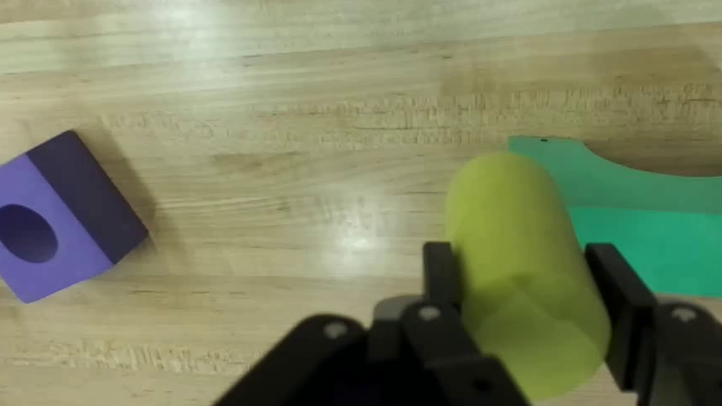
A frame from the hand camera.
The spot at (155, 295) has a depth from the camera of sixteen inches.
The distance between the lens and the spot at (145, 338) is seventeen inches.
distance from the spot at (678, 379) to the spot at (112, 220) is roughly thirteen inches
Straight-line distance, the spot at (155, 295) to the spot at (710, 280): thirteen inches.
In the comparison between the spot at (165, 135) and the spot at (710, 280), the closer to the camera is the spot at (710, 280).
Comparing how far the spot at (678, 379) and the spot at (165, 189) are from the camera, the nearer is the spot at (678, 379).
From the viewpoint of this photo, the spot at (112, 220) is fourteen inches away.
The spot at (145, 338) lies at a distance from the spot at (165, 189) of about five inches.
